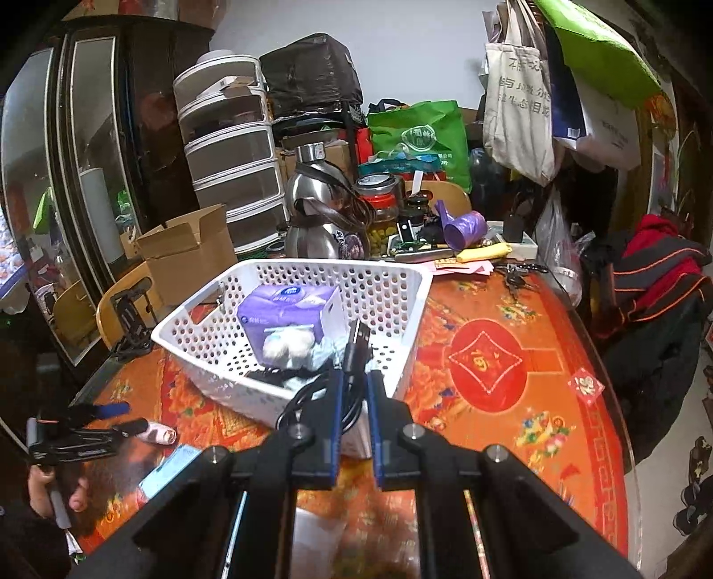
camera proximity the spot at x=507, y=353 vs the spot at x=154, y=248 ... spot at x=507, y=353
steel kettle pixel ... x=321, y=214
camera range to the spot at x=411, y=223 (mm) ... 603
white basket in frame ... YES.
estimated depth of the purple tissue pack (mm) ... 308
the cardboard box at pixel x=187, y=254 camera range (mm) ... 499
